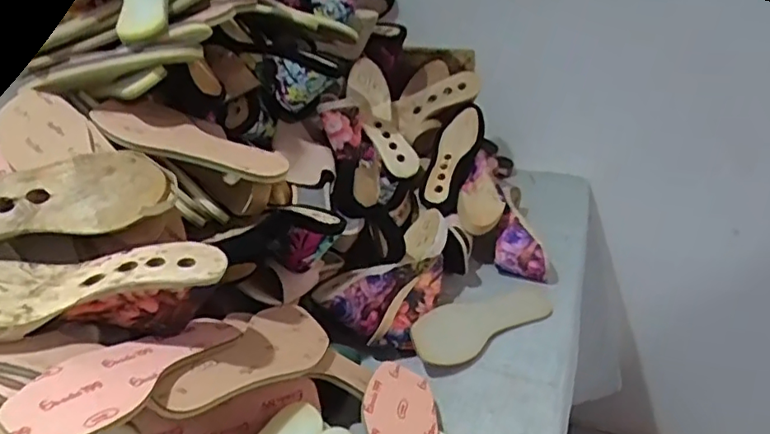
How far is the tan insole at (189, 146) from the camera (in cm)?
64.2
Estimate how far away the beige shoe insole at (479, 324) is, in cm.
82.1
